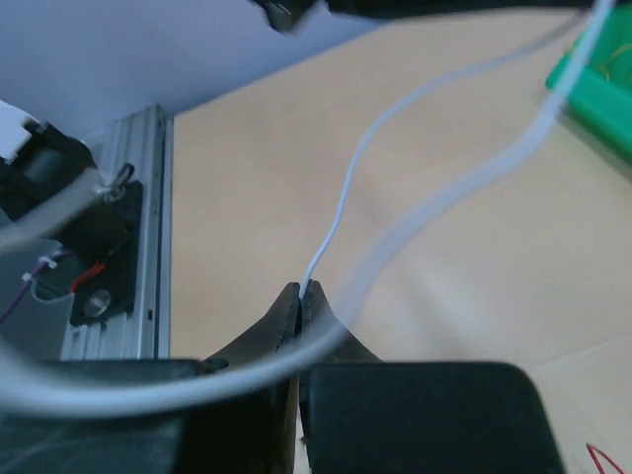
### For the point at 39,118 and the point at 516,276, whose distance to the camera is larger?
point at 39,118

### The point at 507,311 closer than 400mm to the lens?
yes

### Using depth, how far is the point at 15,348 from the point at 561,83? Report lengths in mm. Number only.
587

